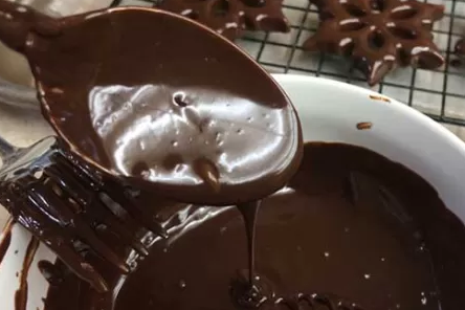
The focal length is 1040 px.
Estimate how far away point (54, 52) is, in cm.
37.9
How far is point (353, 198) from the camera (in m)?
0.46
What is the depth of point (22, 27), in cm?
36.7
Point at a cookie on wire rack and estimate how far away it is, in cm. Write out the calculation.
Location: (376, 29)
Edges: (319, 19), (434, 42)
Apparent span = √((434 - 319)² + (42 - 19)²) = 117 px
Real span ≈ 6.1 cm
Depth = focal length · real span / apparent span = 1040 · 6.1 / 117 = 54.2 cm
